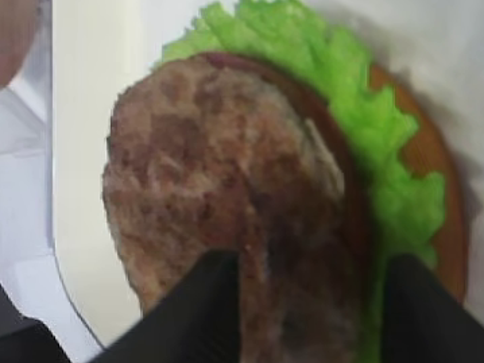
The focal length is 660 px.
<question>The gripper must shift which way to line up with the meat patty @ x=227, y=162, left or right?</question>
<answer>Left.</answer>
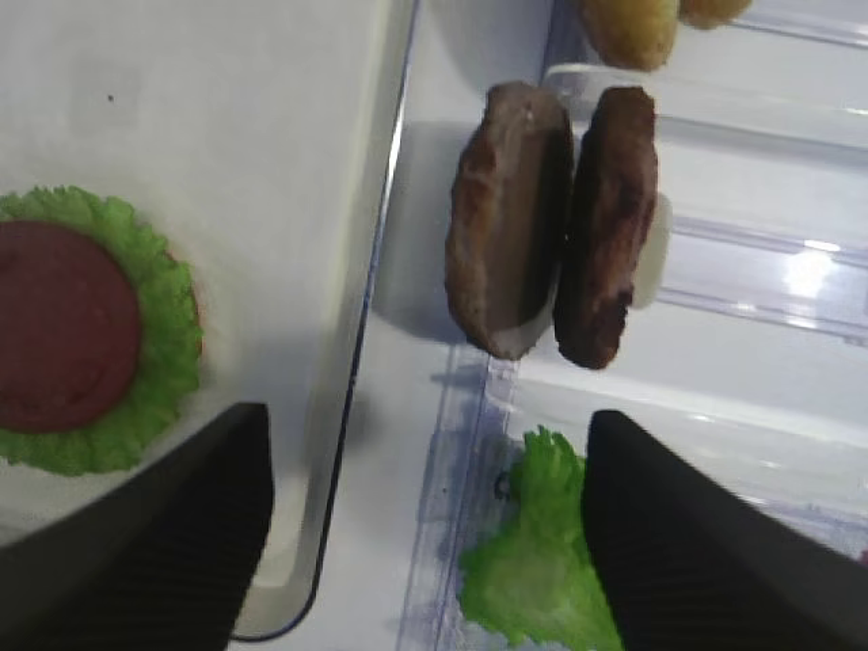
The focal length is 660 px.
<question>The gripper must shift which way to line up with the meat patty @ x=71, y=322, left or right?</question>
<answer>Left.</answer>
